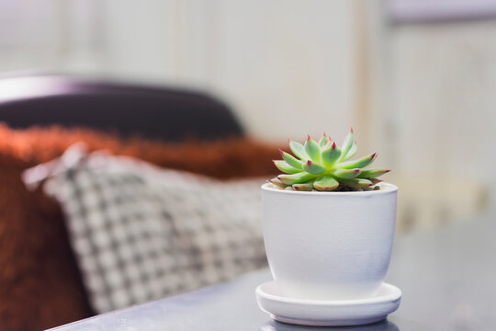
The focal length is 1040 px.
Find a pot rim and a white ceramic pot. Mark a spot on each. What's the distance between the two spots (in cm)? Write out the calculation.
Pot rim: at (332, 193), depth: about 67.2 cm
White ceramic pot: at (329, 241), depth: about 67.9 cm
Gap across the image: about 3.1 cm
Depth gap = 67.9 - 67.2 = 0.7 cm
Total distance = sqrt(gap across the image^2 + depth gap^2) = sqrt(3.1^2 + 0.7^2) = 3.2 cm
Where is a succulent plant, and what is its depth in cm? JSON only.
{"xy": [326, 166], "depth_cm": 68.5}
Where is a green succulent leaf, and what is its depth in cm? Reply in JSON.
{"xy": [358, 162], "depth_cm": 67.9}
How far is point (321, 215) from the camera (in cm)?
67.7
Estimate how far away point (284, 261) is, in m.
0.696
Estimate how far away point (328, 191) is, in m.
0.684
